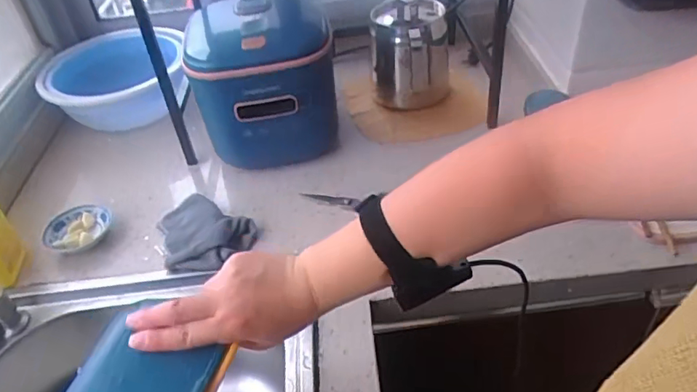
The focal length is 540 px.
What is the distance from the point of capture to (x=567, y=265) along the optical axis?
2.237ft

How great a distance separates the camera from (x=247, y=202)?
83.3cm

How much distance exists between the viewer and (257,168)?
2.888 feet

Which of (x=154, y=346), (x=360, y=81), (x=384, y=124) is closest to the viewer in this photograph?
(x=154, y=346)

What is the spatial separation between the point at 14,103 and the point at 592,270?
3.386ft

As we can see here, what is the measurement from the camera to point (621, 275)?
0.675 meters

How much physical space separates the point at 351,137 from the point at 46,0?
26.27 inches

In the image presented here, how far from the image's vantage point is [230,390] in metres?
0.793

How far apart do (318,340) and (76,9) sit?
894mm

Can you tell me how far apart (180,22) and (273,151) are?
433 mm

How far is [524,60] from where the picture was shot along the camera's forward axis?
1.067 metres

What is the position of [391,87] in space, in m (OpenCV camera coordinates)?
(0.088, -0.222, 1.101)

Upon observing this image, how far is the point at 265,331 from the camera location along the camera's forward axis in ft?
1.362

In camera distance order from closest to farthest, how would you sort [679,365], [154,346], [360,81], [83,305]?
[679,365] → [154,346] → [83,305] → [360,81]

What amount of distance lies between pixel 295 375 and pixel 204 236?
0.241 m

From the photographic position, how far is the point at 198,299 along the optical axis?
41.0 cm

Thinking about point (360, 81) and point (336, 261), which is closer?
point (336, 261)

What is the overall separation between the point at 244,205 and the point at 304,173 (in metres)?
0.106

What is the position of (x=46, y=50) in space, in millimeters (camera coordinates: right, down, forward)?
(-587, -283, 1053)

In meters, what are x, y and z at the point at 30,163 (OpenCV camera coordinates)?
(-0.655, -0.067, 1.115)

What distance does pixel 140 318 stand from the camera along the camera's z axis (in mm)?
413

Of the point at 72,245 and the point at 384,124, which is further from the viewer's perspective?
the point at 384,124

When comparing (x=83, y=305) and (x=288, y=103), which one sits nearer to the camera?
(x=83, y=305)
